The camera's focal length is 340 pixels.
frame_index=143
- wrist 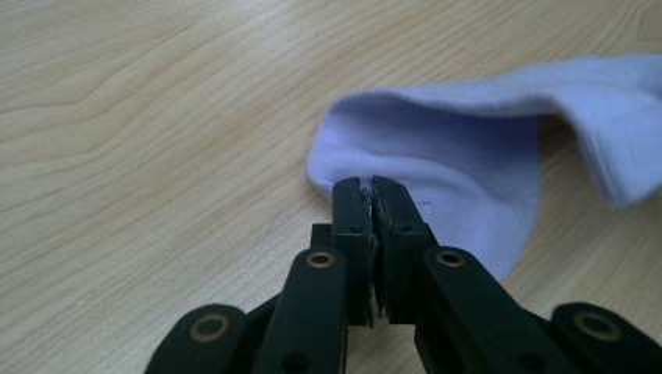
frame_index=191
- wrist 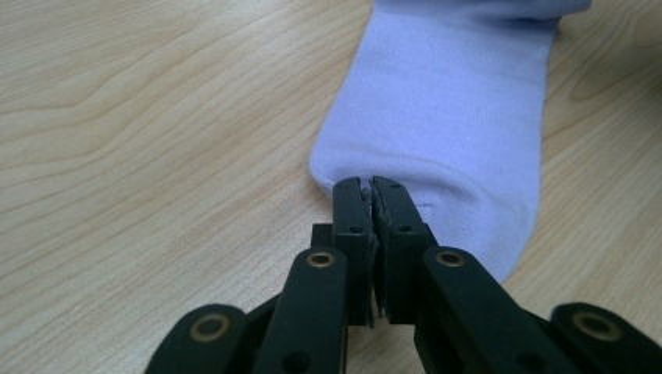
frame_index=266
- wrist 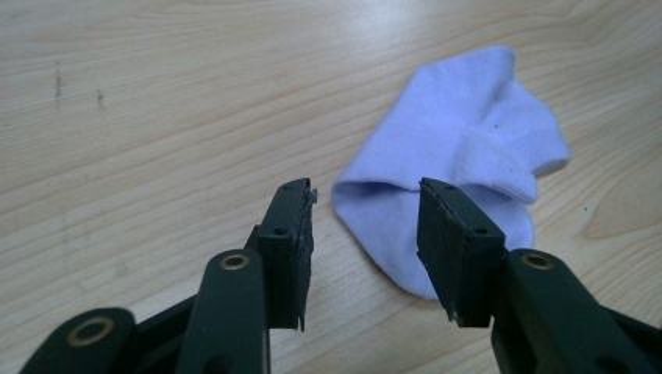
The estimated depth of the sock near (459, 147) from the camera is 15 cm.
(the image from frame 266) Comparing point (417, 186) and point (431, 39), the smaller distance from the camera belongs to point (417, 186).
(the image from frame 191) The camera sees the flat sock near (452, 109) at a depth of 14 cm.
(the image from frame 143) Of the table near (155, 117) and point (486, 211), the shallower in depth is point (486, 211).
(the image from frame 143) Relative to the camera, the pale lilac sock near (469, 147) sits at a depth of 11 cm.
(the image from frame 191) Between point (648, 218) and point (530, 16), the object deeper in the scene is point (530, 16).
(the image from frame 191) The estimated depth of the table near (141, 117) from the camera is 13 cm.
